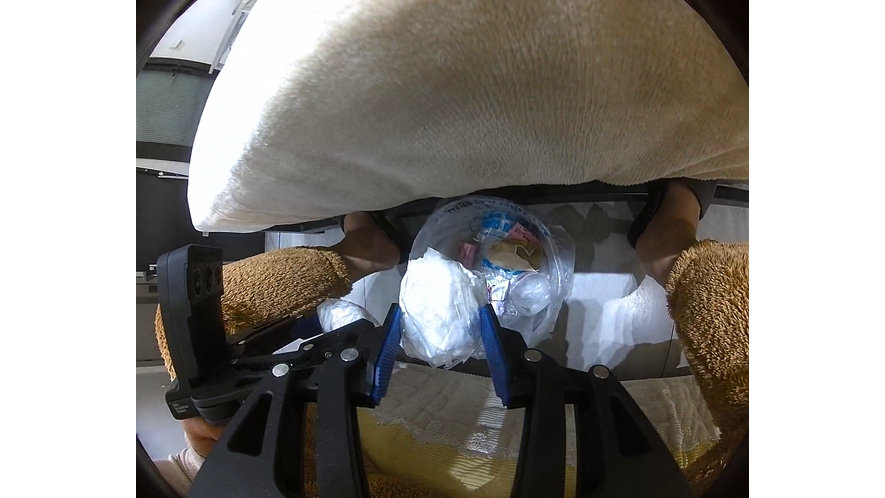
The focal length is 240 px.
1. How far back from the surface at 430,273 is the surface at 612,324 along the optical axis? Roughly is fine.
Roughly 9 inches
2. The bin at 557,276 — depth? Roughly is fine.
Roughly 11 inches
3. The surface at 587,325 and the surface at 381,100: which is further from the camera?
The surface at 587,325
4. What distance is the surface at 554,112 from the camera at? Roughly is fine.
Roughly 3 inches
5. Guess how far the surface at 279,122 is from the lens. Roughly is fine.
Roughly 3 inches
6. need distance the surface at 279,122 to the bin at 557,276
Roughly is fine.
Roughly 12 inches
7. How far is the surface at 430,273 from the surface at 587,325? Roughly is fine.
Roughly 16 inches
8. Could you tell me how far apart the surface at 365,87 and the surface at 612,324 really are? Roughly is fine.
Roughly 19 inches
